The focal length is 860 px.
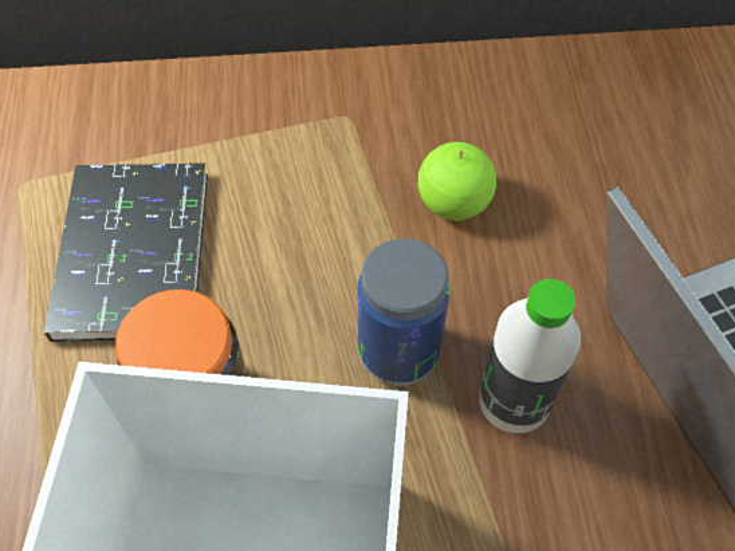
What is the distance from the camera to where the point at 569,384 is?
698 millimetres

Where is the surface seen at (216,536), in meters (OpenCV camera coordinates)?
(-0.111, 0.193, 0.628)

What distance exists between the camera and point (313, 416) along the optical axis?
0.542 metres

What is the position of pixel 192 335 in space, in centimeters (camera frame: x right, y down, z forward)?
(-12.2, 4.2, 59.7)

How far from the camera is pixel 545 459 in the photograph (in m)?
0.664

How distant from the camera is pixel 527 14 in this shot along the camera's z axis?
0.930 m

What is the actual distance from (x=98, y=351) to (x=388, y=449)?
0.278 meters

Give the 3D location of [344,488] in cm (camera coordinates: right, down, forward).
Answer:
(-1.8, 16.2, 64.8)

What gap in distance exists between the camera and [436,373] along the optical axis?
27.65 inches

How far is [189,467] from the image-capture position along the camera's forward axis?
653 millimetres

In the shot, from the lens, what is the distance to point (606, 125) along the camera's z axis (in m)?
0.845

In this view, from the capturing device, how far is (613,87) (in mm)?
872

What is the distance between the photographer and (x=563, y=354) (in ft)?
1.891
